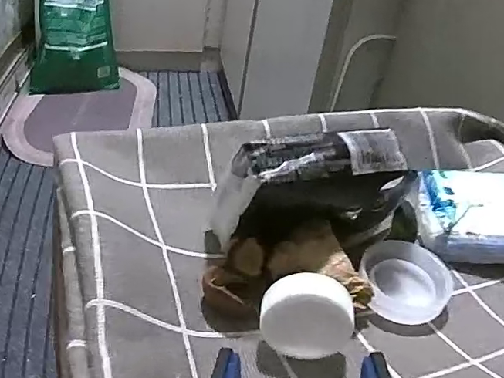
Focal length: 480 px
After the black wrapper and the green sack trade places, the green sack ends up on which side of where it started in the image, left or right?
Options: left | right
right
Trimming the image upward from its lower edge, which of the black wrapper or the wrapped tissue pack is the first to be trimmed off?
Options: the black wrapper | the wrapped tissue pack
the wrapped tissue pack
In 'the green sack is ___ the camera than the wrapped tissue pack', which phrase, closer to or farther from, would make the sentence right?
Options: closer to | farther from
farther from
If the two objects switched spots, which would shift right in the camera's view, the wrapped tissue pack or the black wrapper?
Options: the wrapped tissue pack | the black wrapper
the black wrapper
Plotting raw top-origin pixel (x, y) centers on a standard y-up chart, which point sits nearer the chart's top, the wrapped tissue pack or the green sack?
Options: the green sack | the wrapped tissue pack
the wrapped tissue pack
Would a person facing the camera see the wrapped tissue pack to the right of the green sack?
Options: no | yes
no
